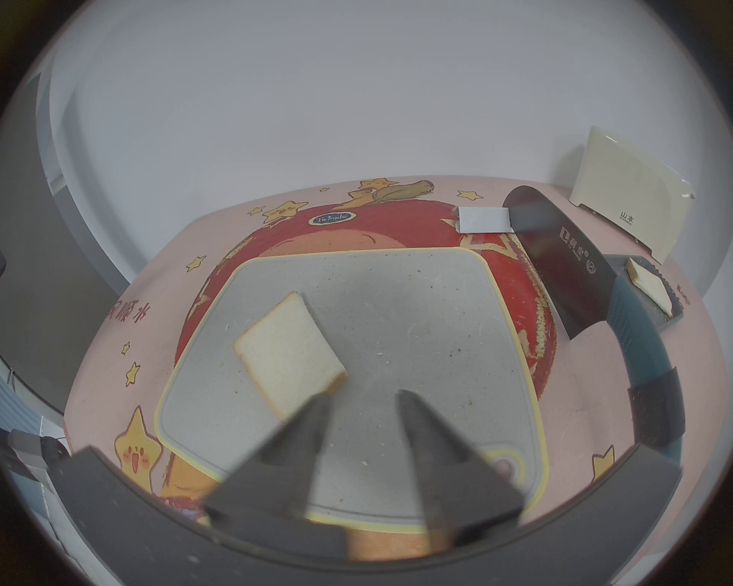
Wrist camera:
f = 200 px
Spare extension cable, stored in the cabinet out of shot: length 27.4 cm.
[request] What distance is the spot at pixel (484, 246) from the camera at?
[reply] approx. 17.7cm
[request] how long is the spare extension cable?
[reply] 27.4 cm
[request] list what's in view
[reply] A slice of bread on a grey board, a patterned pink and red cloth, a small white card, a dark upright panel, a cream panel-like object, another piece of bread at the right, and the gripper.
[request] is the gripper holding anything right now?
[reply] No, the jaws are open and empty.
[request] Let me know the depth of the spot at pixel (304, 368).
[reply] approx. 11.0cm
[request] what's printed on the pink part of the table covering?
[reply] It has yellow cartoon stars, some with smiley faces, plus some red characters.
